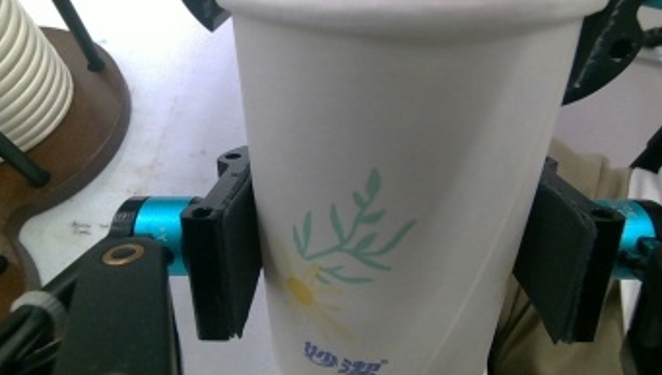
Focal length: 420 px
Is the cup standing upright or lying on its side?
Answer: The cup is upright.
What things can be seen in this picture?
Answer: A paper cup, black gripper jaws, a stack of white cups or rings, a brown wooden stand
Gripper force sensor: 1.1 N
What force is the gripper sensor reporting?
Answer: The gripper sensor is reporting 1.1 N.
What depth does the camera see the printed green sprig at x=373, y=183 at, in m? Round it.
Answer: About 0.06 metres.
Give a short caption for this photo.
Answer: Gripper holding a floral paper cup
